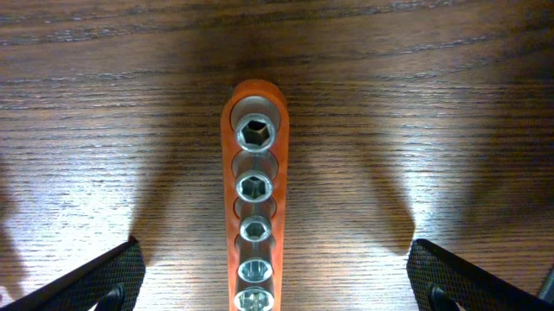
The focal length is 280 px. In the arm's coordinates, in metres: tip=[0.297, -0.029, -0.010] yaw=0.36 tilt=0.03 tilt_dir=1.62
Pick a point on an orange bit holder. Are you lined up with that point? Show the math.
Orange bit holder: pixel (253, 87)
Going straight down, the gripper lands at: (275, 255)
Offset right in the picture ≈ -0.005 m
Offset up in the picture ≈ 0.057 m
Picture right, in the arm's axes = (cos(yaw), sin(yaw)) = (cos(0.36), sin(0.36)) = (0.936, 0.352)
Picture up, in the arm's axes = (-sin(yaw), cos(yaw)) = (-0.352, 0.936)
Move = offset right * picture right + offset up * picture up = -0.005 * (0.936, 0.352) + 0.057 * (-0.352, 0.936) = (-0.025, 0.052) m
Goal = tip + move = (0.297, -0.029) + (-0.025, 0.052) = (0.272, 0.023) m
Length of the move = sqrt((-0.025)^2 + 0.052^2) = 0.058 m
Lined up (within 0.02 m)? 0.058 >= 0.02, so no
